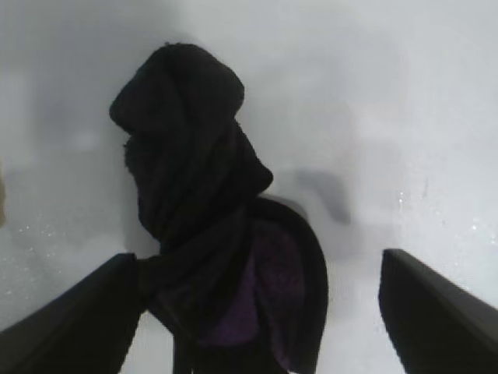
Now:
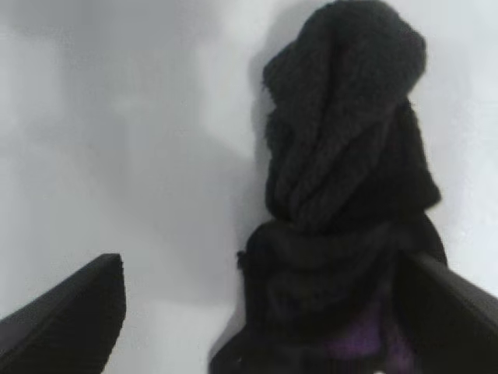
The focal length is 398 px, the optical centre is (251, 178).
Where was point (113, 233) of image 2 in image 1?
out of view
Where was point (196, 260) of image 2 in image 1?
out of view
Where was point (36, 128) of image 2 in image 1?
out of view
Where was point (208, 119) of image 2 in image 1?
out of view
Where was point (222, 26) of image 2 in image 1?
out of view
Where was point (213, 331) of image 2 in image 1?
out of view
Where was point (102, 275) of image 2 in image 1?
on the gripper
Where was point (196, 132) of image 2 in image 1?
out of view
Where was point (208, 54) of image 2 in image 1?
out of view
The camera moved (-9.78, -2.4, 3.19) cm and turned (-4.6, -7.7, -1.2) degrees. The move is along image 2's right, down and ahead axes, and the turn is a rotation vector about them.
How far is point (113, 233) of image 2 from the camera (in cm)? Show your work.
In image 1: out of view, so can't triangulate
Estimated depth ≈ 16.9 cm
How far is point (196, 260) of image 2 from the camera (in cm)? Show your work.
In image 1: out of view, so can't triangulate
Estimated depth ≈ 16.3 cm
